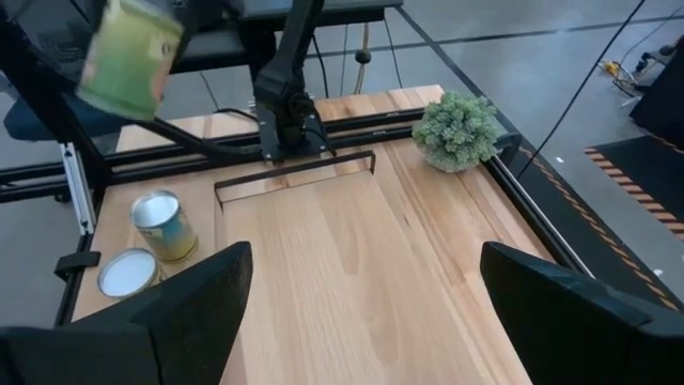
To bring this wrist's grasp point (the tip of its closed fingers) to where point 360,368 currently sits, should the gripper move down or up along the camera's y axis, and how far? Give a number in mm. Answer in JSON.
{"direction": "down", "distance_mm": 133}

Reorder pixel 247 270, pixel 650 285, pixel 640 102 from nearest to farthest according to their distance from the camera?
pixel 247 270 → pixel 650 285 → pixel 640 102

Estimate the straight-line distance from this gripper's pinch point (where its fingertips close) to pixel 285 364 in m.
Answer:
0.24

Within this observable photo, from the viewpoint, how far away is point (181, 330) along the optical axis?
6.6cm

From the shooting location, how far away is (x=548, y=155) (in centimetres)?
201.4

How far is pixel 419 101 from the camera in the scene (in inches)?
33.30

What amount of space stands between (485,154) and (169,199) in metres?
0.53

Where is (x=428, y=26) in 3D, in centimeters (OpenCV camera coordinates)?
(83.1, -157.0, 320.1)

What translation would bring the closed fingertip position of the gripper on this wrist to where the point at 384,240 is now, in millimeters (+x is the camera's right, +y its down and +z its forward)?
(41, 33, 285)

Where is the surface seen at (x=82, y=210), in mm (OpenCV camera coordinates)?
(-426, 25, 571)

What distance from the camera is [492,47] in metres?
2.95

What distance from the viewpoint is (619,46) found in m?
2.87

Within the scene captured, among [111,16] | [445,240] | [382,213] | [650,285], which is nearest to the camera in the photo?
[111,16]

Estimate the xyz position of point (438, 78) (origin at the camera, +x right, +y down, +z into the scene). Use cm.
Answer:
(75.0, -87.3, 258.6)

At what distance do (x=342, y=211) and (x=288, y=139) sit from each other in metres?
0.31

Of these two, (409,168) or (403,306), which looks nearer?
(403,306)

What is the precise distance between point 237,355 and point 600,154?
7.711 ft

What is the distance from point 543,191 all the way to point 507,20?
2.33m

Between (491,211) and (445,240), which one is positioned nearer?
(445,240)

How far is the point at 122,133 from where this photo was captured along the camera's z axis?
2.452ft

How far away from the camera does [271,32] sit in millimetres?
888

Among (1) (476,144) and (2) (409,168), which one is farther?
(2) (409,168)

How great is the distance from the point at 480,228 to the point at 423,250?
11.5 cm

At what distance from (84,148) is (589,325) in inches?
27.86

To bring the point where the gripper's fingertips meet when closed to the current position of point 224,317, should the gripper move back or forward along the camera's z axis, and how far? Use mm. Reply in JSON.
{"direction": "back", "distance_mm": 24}

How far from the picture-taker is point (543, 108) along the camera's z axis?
2357mm

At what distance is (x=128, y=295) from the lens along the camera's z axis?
15.96 inches
